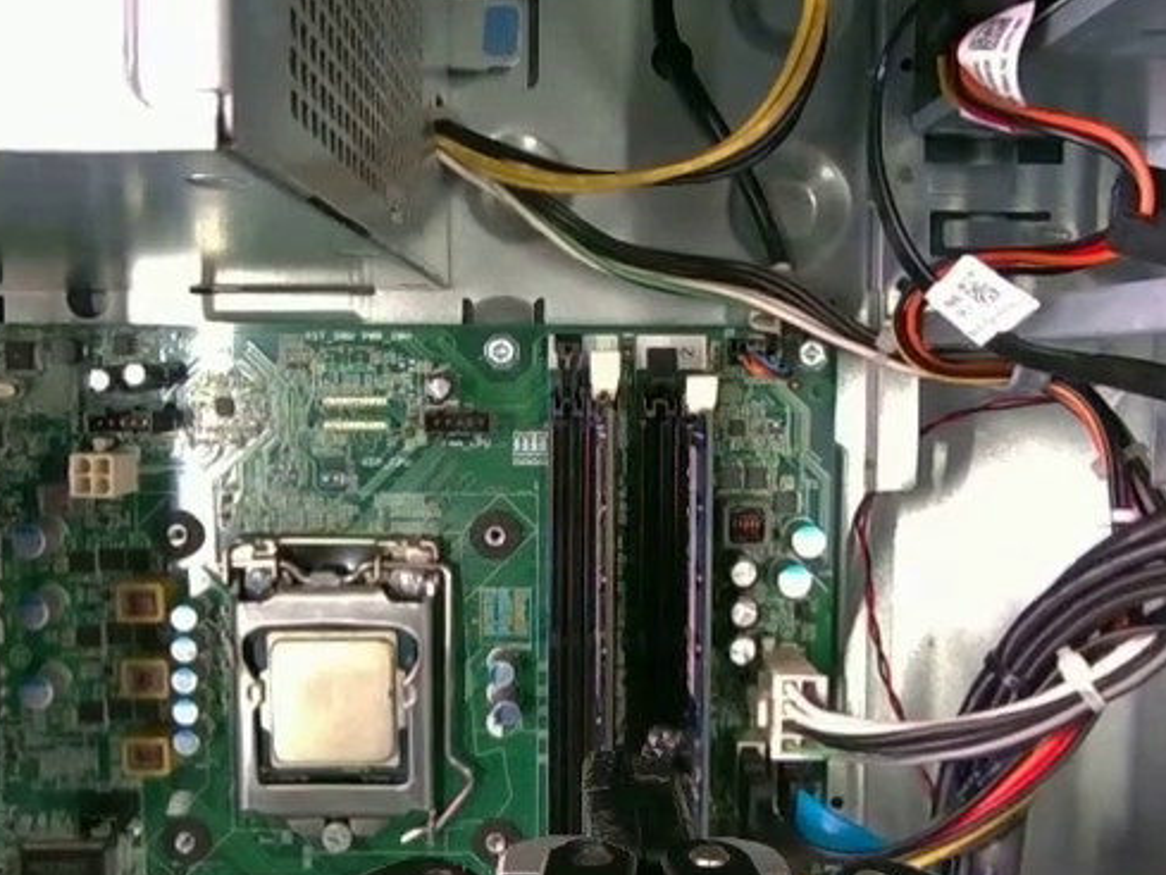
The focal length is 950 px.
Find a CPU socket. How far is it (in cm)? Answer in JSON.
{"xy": [335, 671], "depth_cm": 22.0}
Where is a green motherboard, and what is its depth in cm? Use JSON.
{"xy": [113, 492], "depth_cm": 21.2}
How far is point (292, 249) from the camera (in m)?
0.150
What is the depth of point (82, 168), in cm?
8.6
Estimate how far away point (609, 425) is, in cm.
21.7
